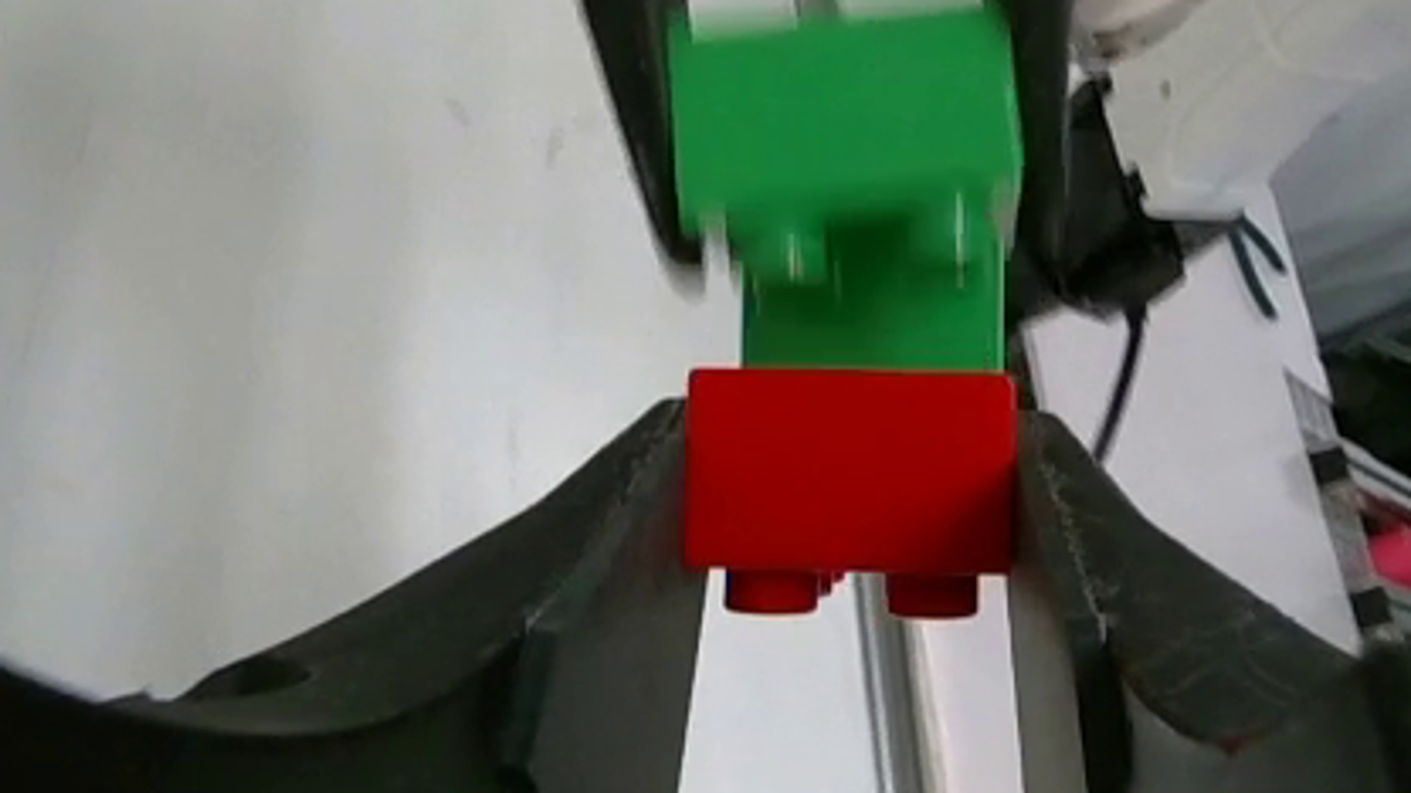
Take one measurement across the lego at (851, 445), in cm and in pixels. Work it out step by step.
True span ≈ 1.9 cm
Opposite edges: (851, 371), (851, 571)
Apparent span = 571 - 371 = 200 px
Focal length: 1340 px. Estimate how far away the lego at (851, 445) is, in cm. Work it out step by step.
Distance = focal length × true span / apparent span = 1340 × 1.9 / 200 = 12.7 cm
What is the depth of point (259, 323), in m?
0.35
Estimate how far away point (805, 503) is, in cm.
12.6
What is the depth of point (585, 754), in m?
0.10
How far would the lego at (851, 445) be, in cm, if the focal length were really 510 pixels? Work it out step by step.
Distance = focal length × true span / apparent span = 510 × 1.9 / 200 = 4.8 cm
